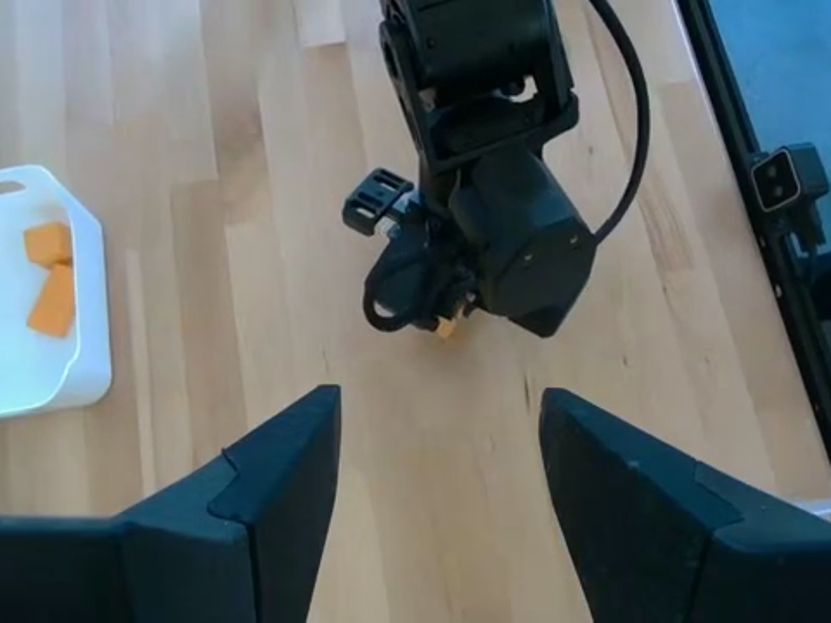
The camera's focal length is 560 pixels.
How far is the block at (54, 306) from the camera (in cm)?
50.5
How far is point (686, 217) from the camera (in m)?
0.510
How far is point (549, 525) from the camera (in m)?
0.456
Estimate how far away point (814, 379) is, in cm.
46.8
